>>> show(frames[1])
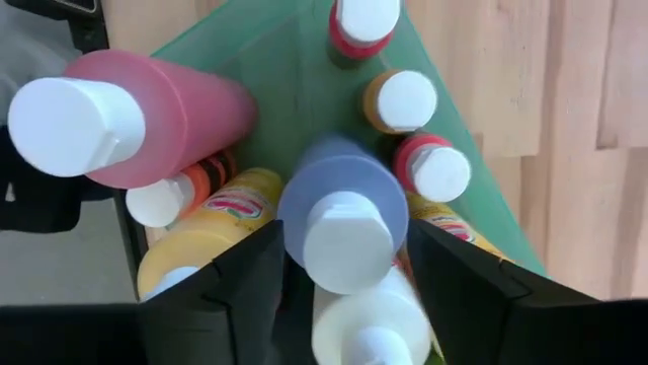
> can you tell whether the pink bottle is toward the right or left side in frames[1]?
Left
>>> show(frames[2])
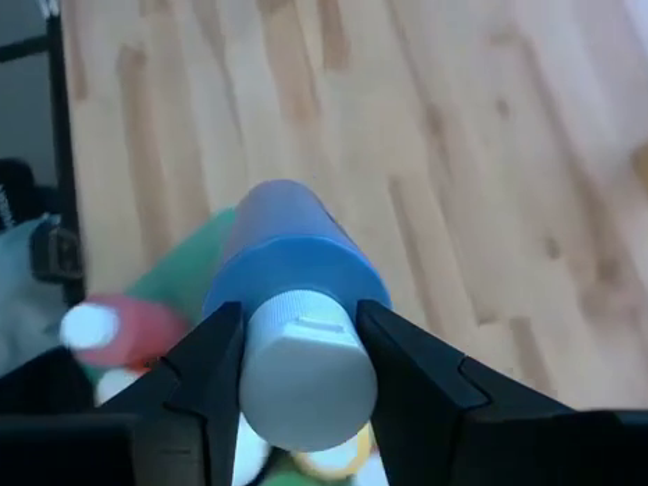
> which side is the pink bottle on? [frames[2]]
Left
